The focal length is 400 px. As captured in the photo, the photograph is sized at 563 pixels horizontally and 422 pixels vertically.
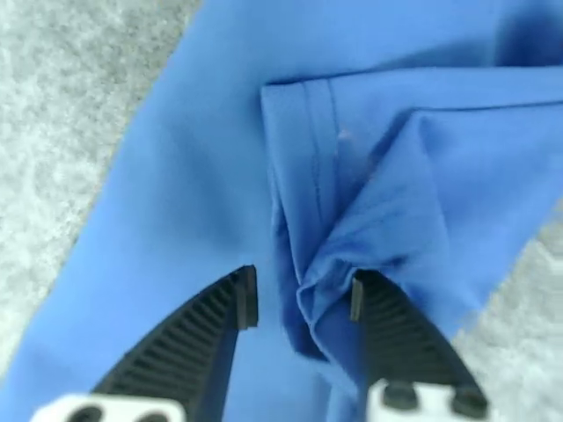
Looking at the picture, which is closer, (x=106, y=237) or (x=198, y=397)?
(x=198, y=397)

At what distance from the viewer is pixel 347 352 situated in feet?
0.41

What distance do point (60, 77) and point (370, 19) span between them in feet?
0.34

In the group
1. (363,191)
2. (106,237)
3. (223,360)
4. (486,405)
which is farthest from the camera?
(106,237)

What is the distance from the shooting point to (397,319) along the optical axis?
10.2 cm

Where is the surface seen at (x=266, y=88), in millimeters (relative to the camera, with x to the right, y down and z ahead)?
(-4, -38, 123)

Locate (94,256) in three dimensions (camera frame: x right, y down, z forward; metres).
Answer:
(-0.070, 0.017, 0.151)

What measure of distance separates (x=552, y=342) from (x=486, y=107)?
9.2 centimetres

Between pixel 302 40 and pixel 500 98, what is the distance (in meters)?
0.06

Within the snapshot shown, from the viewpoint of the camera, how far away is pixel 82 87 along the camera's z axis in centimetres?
13.6

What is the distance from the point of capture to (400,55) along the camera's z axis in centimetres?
12.0

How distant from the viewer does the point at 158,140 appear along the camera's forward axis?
138 millimetres

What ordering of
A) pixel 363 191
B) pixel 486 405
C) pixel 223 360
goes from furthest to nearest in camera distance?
1. pixel 363 191
2. pixel 223 360
3. pixel 486 405

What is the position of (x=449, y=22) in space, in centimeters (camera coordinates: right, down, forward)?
(5.0, -5.5, 11.6)

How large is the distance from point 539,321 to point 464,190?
0.06 meters

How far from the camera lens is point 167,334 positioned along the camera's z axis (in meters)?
0.10

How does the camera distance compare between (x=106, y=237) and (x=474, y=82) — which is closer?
(x=474, y=82)

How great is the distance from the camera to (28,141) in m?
0.14

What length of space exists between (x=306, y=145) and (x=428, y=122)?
3.8 cm

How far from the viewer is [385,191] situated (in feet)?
0.41

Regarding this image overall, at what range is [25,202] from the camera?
149mm

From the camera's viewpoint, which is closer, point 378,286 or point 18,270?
point 378,286

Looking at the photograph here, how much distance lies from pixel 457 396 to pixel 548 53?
0.333 ft
